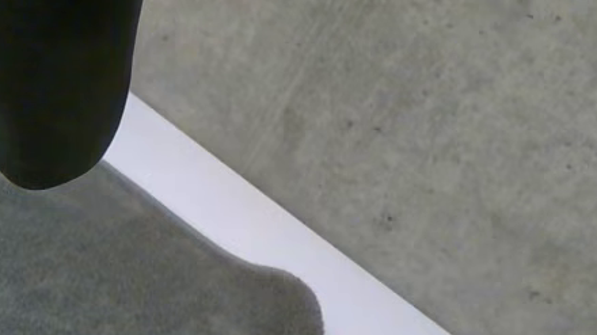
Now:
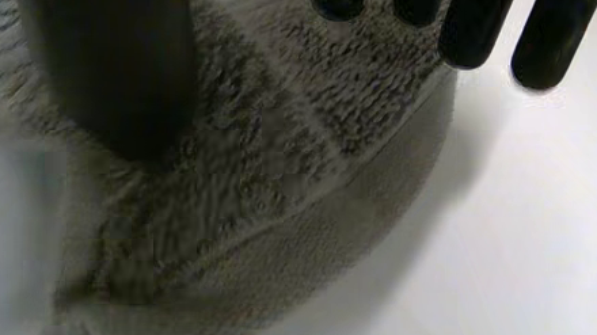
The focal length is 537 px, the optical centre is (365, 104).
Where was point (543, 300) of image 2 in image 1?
out of view
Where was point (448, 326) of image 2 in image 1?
out of view
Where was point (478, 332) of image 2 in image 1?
out of view
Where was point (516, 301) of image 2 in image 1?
out of view
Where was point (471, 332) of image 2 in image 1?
out of view
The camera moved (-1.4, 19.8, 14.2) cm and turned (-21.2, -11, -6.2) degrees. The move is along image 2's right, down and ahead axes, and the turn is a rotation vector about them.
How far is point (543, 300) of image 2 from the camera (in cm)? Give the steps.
In image 1: out of view, so can't triangulate
Estimated depth ≈ 14.7 cm
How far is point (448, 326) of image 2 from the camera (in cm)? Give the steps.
In image 1: out of view, so can't triangulate
Estimated depth ≈ 12.4 cm
